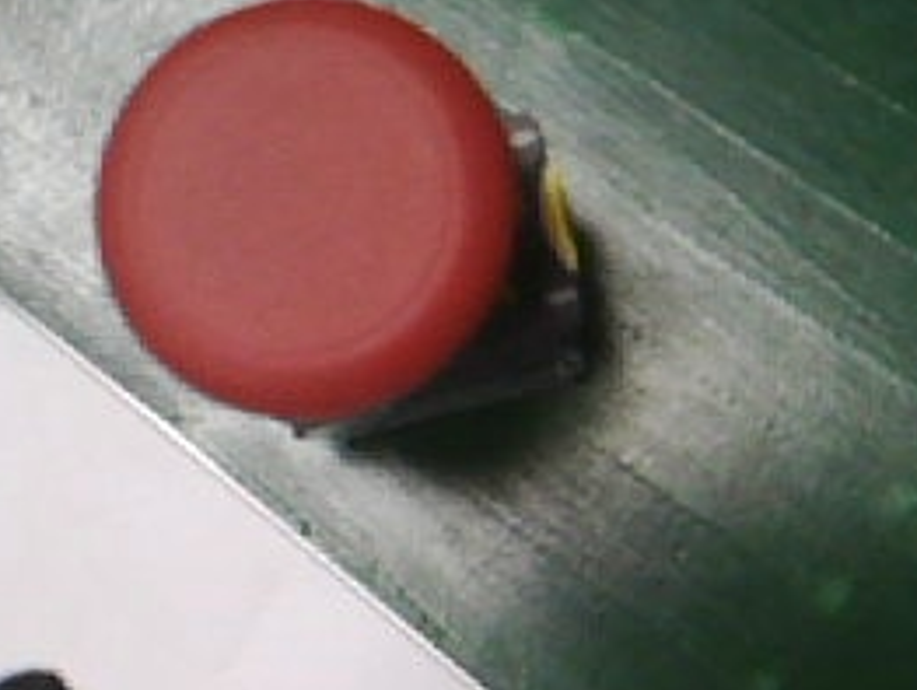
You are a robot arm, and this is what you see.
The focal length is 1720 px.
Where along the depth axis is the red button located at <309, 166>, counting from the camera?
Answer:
~142 millimeters.
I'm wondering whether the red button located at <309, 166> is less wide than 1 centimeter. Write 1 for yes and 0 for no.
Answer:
0
